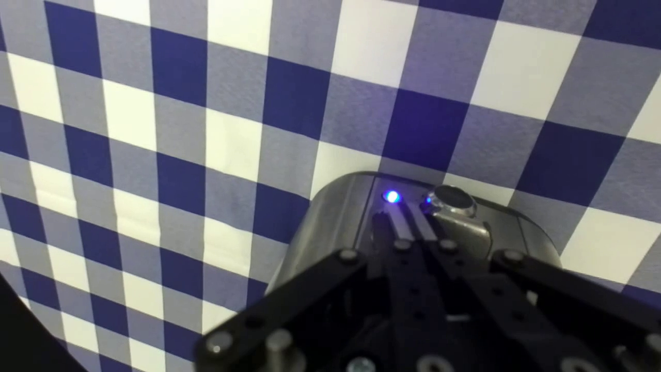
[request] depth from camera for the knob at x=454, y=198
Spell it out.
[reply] nineteen centimetres
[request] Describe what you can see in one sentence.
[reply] My black gripper is over a silver appliance that looks like a toaster, with a blue light glowing on it, on a blue and white checked cloth.
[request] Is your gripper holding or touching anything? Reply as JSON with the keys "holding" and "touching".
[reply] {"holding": "nothing clearly visible", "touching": "unclear, the fingertips are right by the silver appliance"}
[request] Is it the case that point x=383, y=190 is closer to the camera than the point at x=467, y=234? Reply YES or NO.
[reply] NO
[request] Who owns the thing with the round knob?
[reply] Can't tell from the photo.
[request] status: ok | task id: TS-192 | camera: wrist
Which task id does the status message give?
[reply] The task id is TS-192.
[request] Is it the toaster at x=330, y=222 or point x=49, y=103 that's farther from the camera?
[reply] point x=49, y=103
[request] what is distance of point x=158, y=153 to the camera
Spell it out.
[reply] twenty-eight centimetres
